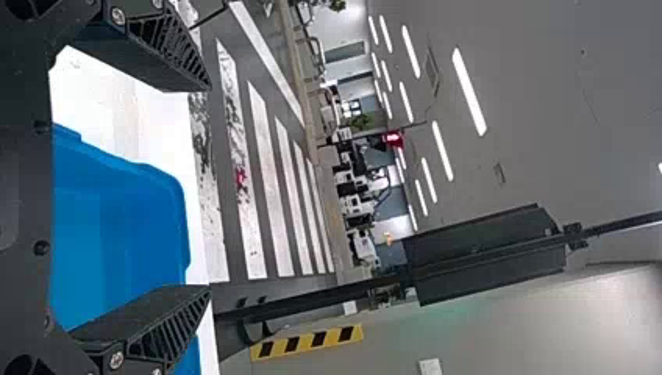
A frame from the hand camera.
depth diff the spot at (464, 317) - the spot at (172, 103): 153 centimetres
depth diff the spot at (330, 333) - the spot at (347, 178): -567 centimetres
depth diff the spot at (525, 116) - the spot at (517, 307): 121 centimetres
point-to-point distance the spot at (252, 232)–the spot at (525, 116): 286 centimetres
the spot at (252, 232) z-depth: 294 centimetres
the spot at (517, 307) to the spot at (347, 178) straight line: 596 centimetres
